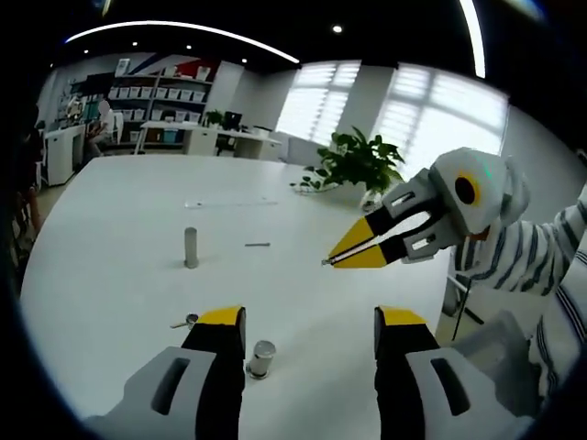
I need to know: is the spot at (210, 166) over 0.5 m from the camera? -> Yep.
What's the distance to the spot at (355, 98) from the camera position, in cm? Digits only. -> 249.0
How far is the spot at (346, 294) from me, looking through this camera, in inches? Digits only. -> 13.3
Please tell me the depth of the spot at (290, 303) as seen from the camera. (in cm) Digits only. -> 28.0
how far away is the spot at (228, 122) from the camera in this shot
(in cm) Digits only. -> 300.1
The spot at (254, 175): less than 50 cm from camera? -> Nope.
